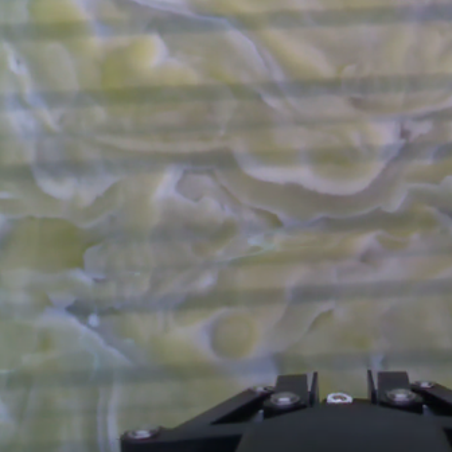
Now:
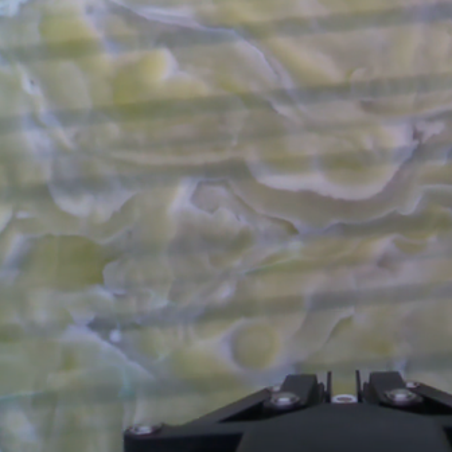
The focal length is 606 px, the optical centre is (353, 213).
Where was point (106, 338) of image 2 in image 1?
[85, 322]
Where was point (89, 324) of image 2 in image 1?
[68, 308]
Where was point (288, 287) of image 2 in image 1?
[270, 278]
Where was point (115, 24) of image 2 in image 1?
[105, 8]
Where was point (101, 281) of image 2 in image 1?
[81, 265]
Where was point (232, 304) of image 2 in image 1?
[212, 293]
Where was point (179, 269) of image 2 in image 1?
[161, 257]
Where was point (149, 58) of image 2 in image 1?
[140, 43]
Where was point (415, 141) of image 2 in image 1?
[402, 140]
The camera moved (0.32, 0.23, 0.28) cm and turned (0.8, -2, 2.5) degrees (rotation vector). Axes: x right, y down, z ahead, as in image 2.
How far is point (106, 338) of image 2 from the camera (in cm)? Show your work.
In image 1: (85, 322)
Lens distortion: small
Corrected for the turn = (85, 322) rotated by (-0.8, 2, -2.5) degrees = (114, 340)
Parallax in x = 114 - 106 = 8 px, too small to triangulate
Depth: about 34.6 cm
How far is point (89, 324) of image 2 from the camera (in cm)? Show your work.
In image 1: (68, 308)
Lens distortion: small
Corrected for the turn = (68, 308) rotated by (-0.8, 2, -2.5) degrees = (97, 327)
Parallax in x = 97 - 89 = 8 px, too small to triangulate
Depth: about 34.6 cm
